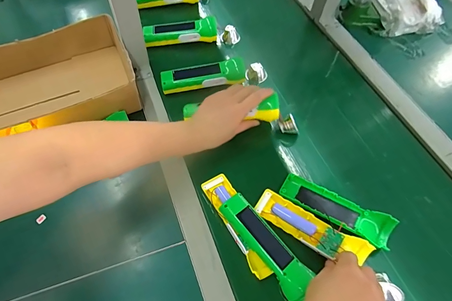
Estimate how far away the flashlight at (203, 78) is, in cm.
58.3
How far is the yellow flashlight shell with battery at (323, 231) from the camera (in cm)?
42.2
